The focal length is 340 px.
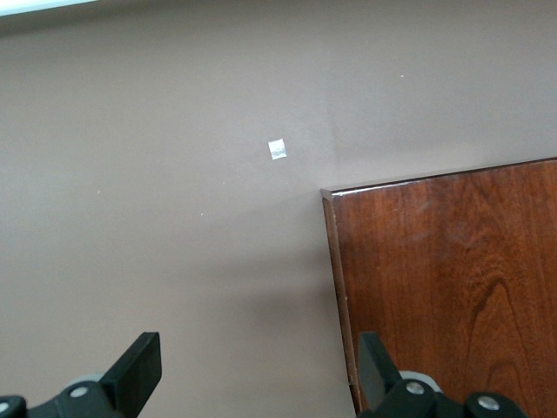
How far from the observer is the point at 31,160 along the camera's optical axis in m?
0.58

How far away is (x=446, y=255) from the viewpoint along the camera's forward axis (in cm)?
34.4

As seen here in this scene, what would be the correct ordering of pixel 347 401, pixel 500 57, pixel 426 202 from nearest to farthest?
pixel 426 202 → pixel 500 57 → pixel 347 401

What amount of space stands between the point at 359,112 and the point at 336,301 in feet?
1.02

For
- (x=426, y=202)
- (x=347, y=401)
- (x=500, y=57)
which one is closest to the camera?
(x=426, y=202)

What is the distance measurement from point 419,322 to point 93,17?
2.173ft

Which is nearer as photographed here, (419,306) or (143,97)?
(419,306)

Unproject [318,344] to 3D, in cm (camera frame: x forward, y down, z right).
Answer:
(57.4, 22.4, 6.4)

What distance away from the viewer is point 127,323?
0.59m

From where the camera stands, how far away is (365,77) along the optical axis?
53.5 cm

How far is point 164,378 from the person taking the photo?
59.4cm

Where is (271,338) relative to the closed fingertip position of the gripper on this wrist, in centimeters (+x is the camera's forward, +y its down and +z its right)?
(41.4, 15.3, -0.6)

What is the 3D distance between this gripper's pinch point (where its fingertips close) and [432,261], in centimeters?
24.6

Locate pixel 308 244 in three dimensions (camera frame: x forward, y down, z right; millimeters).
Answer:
(561, 52, 45)

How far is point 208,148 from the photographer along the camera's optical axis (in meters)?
0.56

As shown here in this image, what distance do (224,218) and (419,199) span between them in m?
0.33

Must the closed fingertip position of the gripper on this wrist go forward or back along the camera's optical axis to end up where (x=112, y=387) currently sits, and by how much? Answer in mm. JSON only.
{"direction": "back", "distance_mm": 50}

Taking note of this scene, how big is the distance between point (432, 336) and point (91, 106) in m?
0.61

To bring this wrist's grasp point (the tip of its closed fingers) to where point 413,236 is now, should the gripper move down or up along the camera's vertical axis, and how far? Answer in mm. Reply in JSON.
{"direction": "up", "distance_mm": 38}

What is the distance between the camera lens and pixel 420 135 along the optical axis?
53.7cm

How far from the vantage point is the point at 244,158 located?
55.6 cm

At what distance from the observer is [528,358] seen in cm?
34.9

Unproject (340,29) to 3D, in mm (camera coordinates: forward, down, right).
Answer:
(531, -291, 94)

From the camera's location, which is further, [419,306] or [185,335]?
[185,335]

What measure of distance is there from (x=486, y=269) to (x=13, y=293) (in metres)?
0.74

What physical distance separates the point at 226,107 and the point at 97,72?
226 millimetres

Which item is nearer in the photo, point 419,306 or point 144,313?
point 419,306
